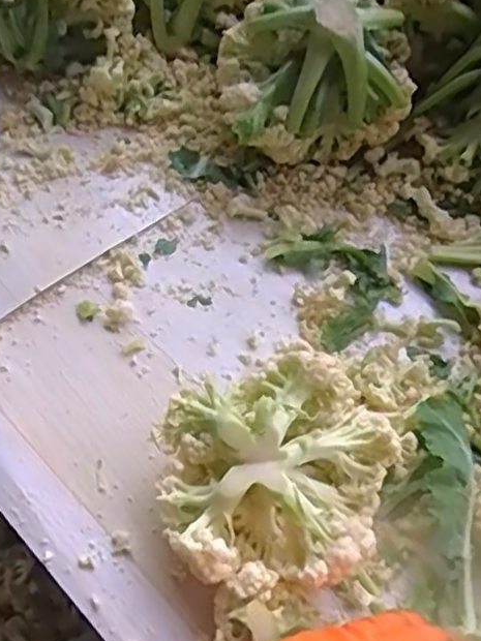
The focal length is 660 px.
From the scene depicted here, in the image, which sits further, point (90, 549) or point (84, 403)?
point (84, 403)

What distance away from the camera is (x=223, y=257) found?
22.81 inches

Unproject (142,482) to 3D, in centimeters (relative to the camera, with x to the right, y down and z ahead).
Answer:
(-7.1, 11.6, 47.3)

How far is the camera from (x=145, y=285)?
556mm

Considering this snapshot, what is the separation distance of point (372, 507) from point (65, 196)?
37.2 cm

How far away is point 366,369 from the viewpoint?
51.7cm

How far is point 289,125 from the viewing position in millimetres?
563

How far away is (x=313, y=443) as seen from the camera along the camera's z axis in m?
0.421

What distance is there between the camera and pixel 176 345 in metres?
0.532

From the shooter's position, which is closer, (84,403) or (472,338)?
(84,403)

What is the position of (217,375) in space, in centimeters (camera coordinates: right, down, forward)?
(-1.8, 4.4, 52.3)

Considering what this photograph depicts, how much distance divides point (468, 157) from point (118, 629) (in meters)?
0.473

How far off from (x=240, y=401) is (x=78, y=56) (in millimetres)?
407

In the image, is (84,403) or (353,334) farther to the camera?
(353,334)

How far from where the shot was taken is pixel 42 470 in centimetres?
46.6

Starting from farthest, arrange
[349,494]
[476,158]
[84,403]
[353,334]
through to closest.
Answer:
[476,158], [353,334], [84,403], [349,494]

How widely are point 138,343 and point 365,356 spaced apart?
7.15 inches

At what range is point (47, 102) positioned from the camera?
639 mm

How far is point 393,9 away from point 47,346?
1.364 ft

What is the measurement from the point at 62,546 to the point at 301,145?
39.5cm

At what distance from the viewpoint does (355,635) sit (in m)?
0.364

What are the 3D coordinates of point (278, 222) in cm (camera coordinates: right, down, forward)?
(3.4, -8.8, 59.5)

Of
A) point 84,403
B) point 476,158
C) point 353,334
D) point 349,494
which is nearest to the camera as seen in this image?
point 349,494
